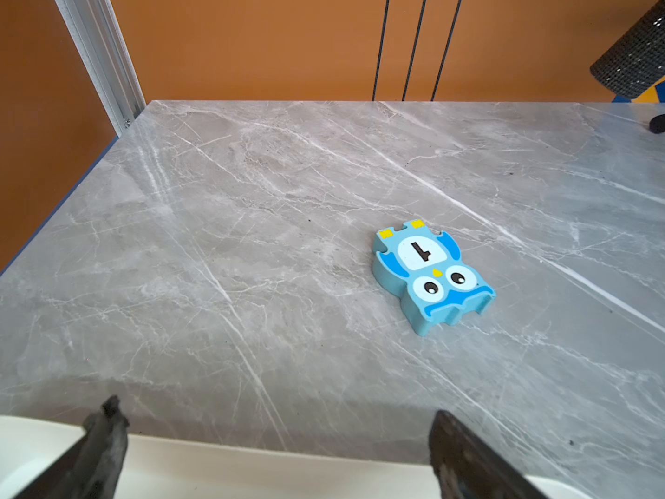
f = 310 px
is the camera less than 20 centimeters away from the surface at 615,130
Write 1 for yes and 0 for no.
0

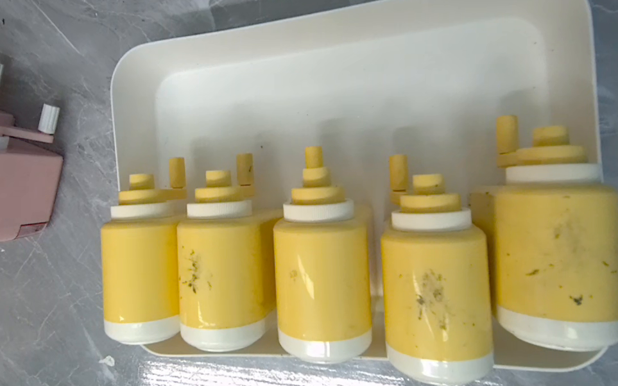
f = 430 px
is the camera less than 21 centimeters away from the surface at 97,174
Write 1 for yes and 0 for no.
0

